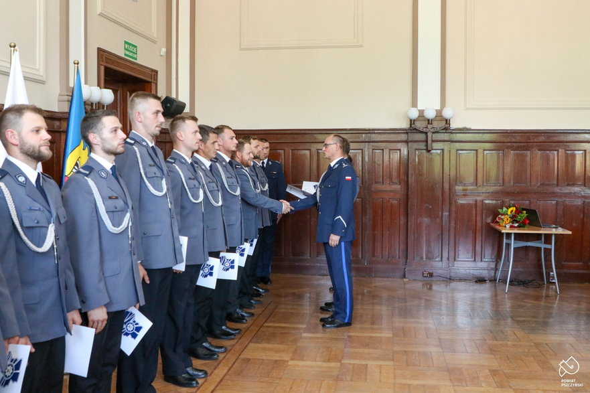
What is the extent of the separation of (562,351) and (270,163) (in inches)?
156

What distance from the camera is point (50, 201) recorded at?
2.20 meters

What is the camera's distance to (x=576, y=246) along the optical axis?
281 inches

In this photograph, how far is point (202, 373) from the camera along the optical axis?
3.57 meters

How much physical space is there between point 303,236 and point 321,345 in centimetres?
334

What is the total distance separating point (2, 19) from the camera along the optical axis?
14.2ft

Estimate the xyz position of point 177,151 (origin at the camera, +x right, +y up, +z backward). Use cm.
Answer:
(-77, 29, -362)

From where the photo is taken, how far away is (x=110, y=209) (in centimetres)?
255

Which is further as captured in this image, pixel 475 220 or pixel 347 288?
pixel 475 220

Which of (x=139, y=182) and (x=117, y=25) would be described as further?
(x=117, y=25)

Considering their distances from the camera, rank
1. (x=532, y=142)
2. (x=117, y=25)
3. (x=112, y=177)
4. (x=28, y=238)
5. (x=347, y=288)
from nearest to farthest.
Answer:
(x=28, y=238), (x=112, y=177), (x=347, y=288), (x=117, y=25), (x=532, y=142)

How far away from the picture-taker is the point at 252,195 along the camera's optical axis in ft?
16.6

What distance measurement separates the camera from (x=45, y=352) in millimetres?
2178

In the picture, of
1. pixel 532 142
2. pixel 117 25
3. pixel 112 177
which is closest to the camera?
pixel 112 177

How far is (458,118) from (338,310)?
359cm

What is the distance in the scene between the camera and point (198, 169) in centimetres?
385

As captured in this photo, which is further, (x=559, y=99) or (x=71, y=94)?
(x=559, y=99)

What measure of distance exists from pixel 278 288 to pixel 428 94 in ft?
10.5

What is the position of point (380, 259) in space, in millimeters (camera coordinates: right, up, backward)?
(1148, -850, -7461)

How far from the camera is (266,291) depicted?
6359 mm

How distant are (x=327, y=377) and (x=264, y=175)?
3289 mm

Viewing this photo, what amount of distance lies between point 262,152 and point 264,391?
147 inches

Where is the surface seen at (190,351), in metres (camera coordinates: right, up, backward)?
(-0.75, -1.11, -3.96)
